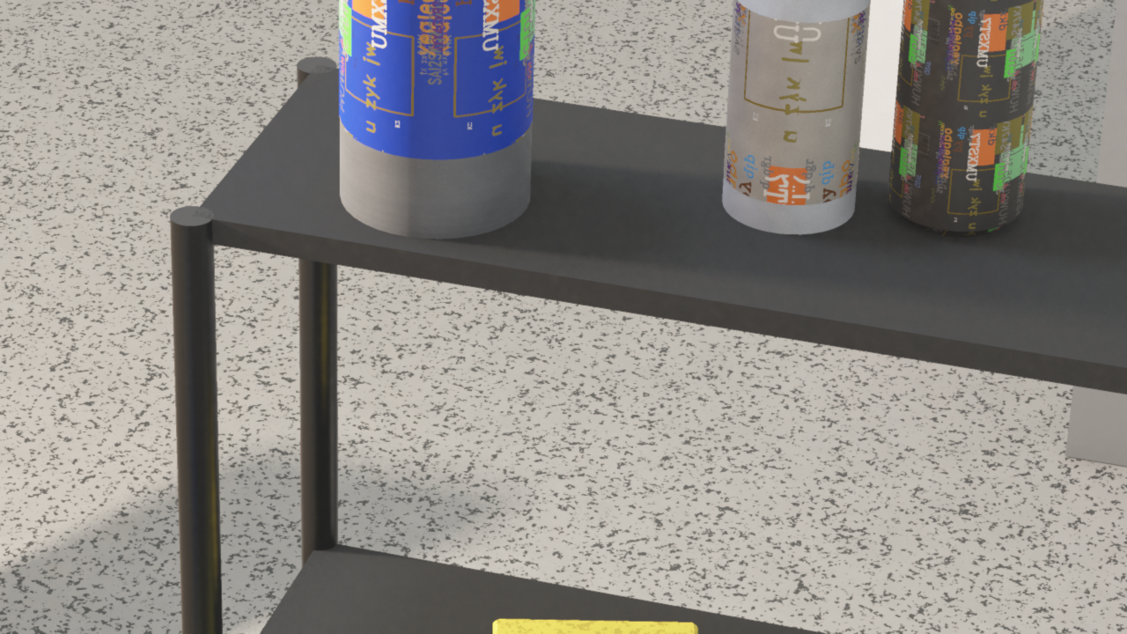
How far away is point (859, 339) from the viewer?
155.9cm

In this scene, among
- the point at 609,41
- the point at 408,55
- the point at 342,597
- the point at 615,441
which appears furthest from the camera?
the point at 609,41

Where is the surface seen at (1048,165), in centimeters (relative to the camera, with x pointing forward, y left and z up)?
(467.0, -63.3, 19.8)

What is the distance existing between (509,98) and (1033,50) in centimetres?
23.5

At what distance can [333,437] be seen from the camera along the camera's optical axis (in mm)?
1868

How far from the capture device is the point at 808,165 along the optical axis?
5.284 ft

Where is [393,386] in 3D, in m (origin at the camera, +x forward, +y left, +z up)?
(4.126, 0.197, -0.080)

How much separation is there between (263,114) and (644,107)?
19.98 inches

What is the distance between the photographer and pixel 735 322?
1573 mm

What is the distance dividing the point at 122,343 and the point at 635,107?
2.974ft

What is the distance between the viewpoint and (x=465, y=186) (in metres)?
1.604

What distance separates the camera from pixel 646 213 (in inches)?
64.62

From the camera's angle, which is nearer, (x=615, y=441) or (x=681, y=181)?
(x=681, y=181)

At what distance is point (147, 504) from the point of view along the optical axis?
388.8 cm

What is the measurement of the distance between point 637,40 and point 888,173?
130.12 inches

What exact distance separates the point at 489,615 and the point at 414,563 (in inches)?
2.45

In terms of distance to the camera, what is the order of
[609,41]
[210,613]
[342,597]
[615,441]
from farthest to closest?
[609,41] → [615,441] → [342,597] → [210,613]

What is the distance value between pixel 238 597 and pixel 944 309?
2.245 metres

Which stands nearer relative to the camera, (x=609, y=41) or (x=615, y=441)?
(x=615, y=441)

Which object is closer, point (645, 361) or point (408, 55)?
point (408, 55)

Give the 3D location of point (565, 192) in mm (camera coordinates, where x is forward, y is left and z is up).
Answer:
(1658, -1, 58)

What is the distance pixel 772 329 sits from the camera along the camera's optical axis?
156.9cm

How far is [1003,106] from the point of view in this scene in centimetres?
159.4
